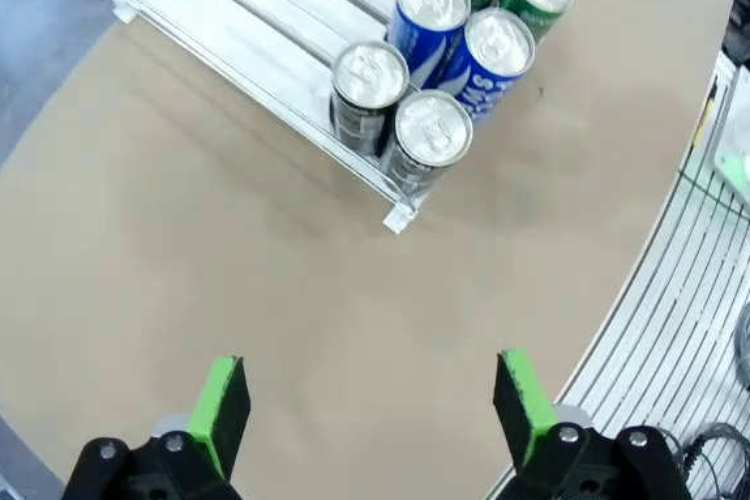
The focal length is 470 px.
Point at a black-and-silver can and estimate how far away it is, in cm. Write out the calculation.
Location: (368, 72)
Opposite edges: (333, 79), (392, 107)
Size in the image = sqrt((392 - 333)^2 + (107 - 79)^2) = 65 px
Real size: about 4.4 cm
Distance = focal length * real size / size in the image = 470 * 4.4 / 65 = 31.8 cm
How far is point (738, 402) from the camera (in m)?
0.567
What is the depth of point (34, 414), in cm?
36.1
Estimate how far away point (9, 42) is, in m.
1.302
